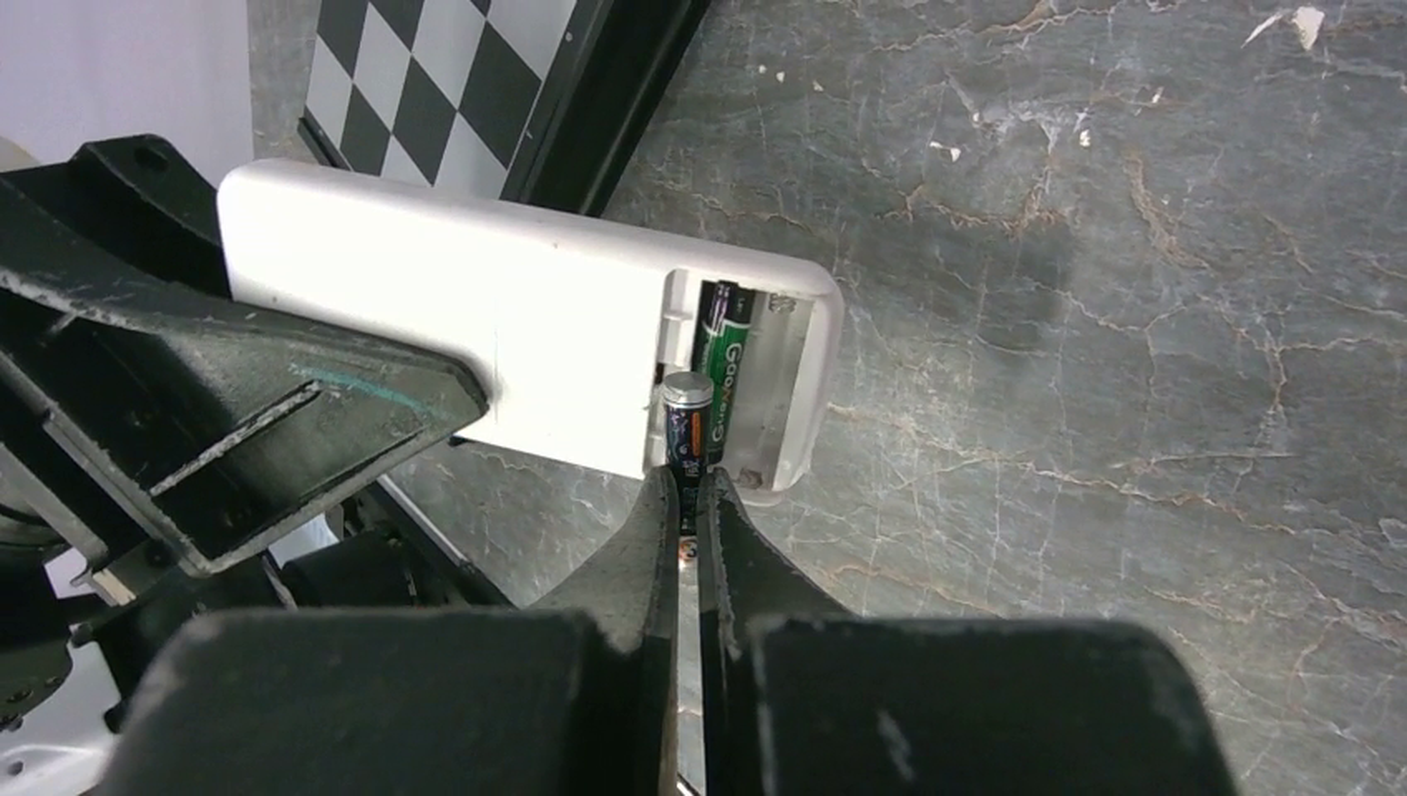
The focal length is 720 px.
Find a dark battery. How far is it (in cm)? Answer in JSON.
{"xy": [686, 388], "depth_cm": 13.3}
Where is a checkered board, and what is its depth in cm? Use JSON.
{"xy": [432, 67], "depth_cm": 26.6}
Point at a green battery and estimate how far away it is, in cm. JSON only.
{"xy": [725, 302], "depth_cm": 13.9}
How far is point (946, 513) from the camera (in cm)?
21.5
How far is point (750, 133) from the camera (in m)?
0.23
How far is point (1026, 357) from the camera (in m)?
0.19
